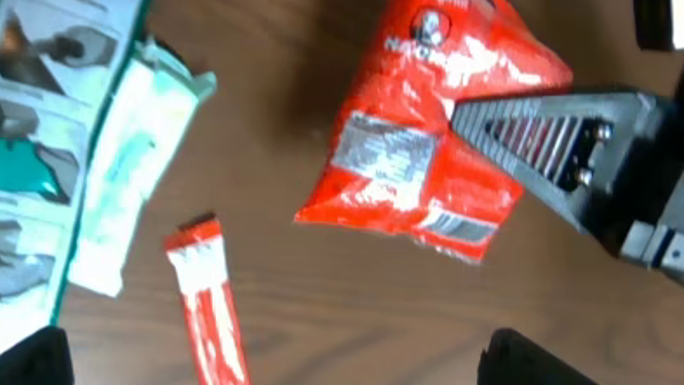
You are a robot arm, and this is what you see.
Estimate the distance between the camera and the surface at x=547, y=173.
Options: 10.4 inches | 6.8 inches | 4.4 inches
10.4 inches

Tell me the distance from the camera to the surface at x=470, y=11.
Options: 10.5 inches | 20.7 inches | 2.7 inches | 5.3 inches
10.5 inches

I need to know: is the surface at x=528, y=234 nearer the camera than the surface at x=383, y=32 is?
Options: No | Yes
No

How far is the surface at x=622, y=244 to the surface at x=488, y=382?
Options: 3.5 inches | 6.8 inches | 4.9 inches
6.8 inches

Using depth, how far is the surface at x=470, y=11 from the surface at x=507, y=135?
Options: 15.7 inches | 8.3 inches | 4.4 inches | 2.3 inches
2.3 inches

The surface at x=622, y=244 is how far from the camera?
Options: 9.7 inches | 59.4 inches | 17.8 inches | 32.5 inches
9.7 inches

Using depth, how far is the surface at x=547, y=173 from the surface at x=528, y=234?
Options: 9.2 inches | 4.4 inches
9.2 inches

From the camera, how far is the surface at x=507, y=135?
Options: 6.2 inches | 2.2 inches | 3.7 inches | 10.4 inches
10.4 inches

